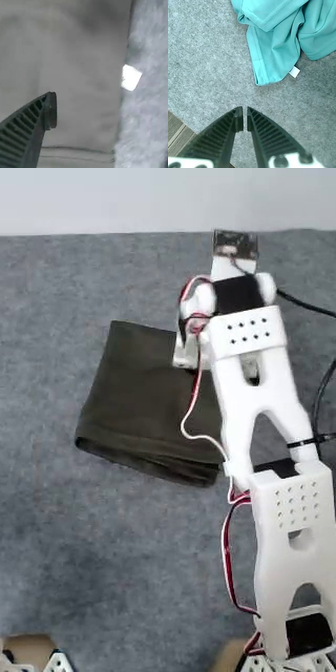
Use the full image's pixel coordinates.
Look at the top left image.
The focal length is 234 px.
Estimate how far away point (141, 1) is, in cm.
17.0
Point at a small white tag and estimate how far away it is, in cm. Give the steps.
Position in the image: (131, 78)
Edge pixels: (123, 88), (134, 67)
Span in pixels = √((134 - 123)² + (88 - 67)²) = 24 px
Physical span ≈ 1.8 cm
Distance from the camera = focal length · physical span / span in pixels = 234 · 1.8 / 24 = 17.6 cm
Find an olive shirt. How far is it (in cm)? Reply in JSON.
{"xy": [16, 41], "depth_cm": 18.8}
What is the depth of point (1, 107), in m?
0.203
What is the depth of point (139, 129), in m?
0.195
